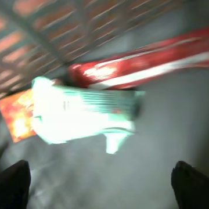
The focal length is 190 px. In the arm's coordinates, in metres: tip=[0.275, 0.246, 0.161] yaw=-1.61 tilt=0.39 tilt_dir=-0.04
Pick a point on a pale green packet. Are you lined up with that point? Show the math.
Pale green packet: pixel (81, 110)
Where the gripper would land: (99, 131)
Error right in the image ≈ -0.018 m
Error up in the image ≈ 0.021 m
Image right, in the arm's axes = (cos(yaw), sin(yaw)) = (cos(-1.61), sin(-1.61)) = (-0.039, -0.999)
Image up, in the arm's axes = (-sin(yaw), cos(yaw)) = (0.999, -0.039)
Move = error right * image right + error up * image up = -0.018 * (-0.039, -0.999) + 0.021 * (0.999, -0.039) = (0.022, 0.017) m
Goal = tip + move = (0.275, 0.246) + (0.022, 0.017) = (0.297, 0.263) m
Length of the move = sqrt(0.022^2 + 0.017^2) = 0.028 m
Lined up (within 0.02 m)? 0.028 >= 0.02, so no
